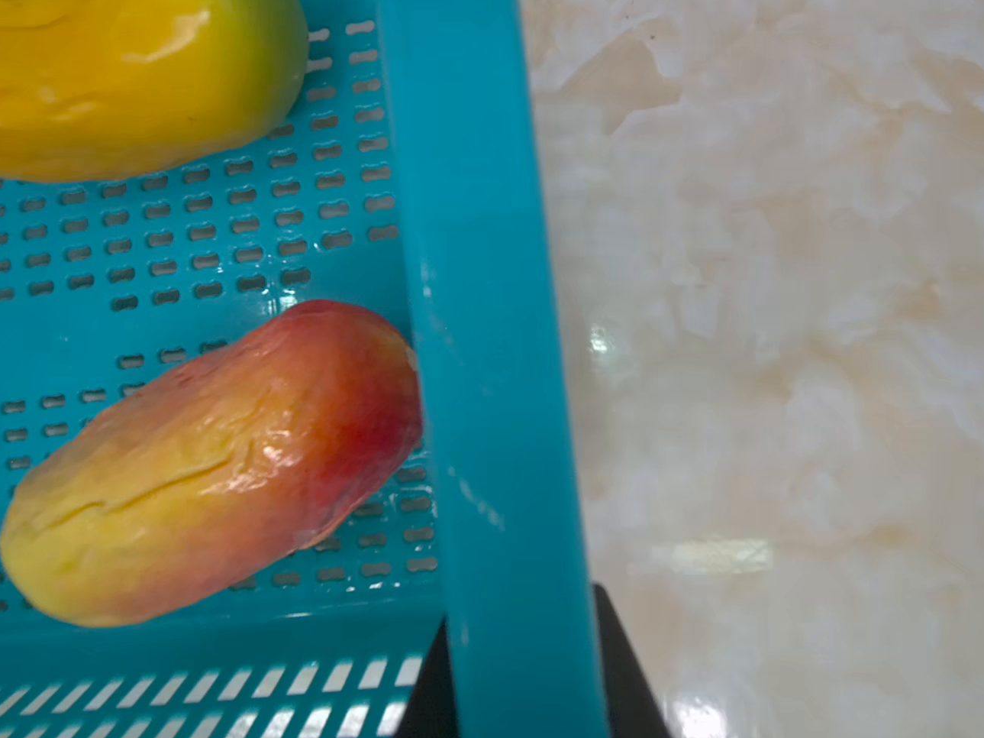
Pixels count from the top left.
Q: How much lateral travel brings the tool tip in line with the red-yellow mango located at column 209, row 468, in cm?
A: Best guess: 7.0 centimeters to the left.
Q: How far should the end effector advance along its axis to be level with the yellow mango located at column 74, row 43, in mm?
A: Around 65 millimeters forward.
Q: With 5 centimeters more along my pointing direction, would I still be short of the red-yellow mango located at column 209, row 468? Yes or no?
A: no
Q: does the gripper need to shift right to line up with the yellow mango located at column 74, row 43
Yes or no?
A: no
